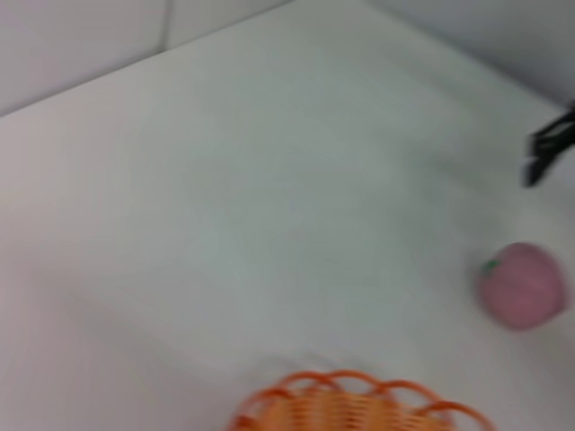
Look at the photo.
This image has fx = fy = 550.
Question: Distance, the spot at <283, 409> to the spot at <278, 89>, in inches? A rough figure will do. Reply in plain English.
Answer: That's roughly 13 inches.

Question: From the viewpoint of this shot, is the spot at <262, 248> under 29 inches away? (yes/no)
Answer: yes

Question: Determine whether the spot at <509, 229> is located at a distance greater than 40 inches from the camera. (yes/no)
Answer: no

Question: Work out whether the spot at <278, 89> or the spot at <27, 280> is the more distant one. Reply in plain English.
Answer: The spot at <278, 89>, I'd say.

Question: Distance from the spot at <27, 280> to the spot at <262, 248>, in inches? A rough figure will do. Reply in plain English.
Answer: Estimated: 6 inches.

Question: what is distance of the spot at <207, 321> to the camera
Answer in inches. A rough figure will do. Reply in plain English.
Answer: Its depth is about 13 inches.

Question: Find the depth of the spot at <283, 409>. Answer in inches. A rough figure will do. Reply in plain English.
Answer: It's about 11 inches away.

